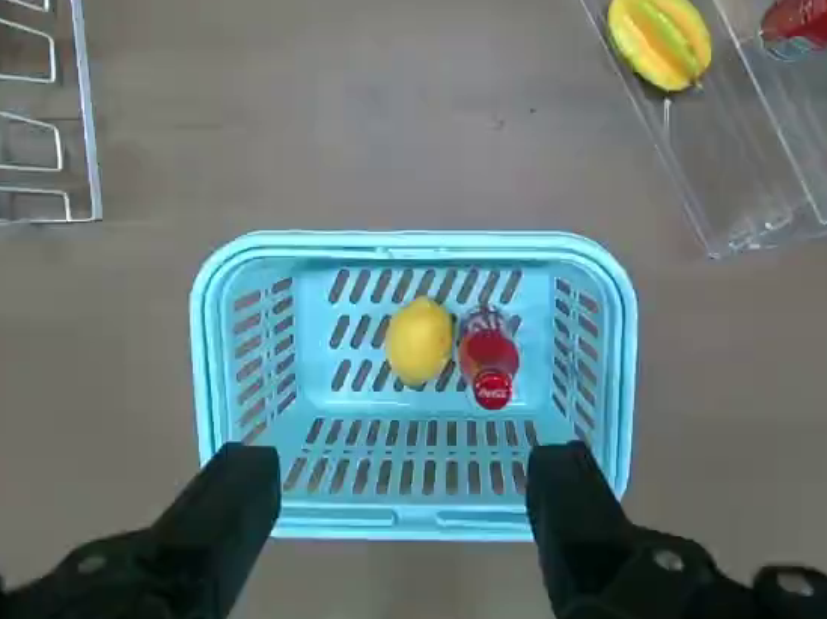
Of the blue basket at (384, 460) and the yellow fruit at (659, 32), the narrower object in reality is the yellow fruit.
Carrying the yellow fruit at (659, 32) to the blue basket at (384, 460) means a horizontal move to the left in the frame.
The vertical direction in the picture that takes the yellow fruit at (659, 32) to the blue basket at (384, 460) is down.
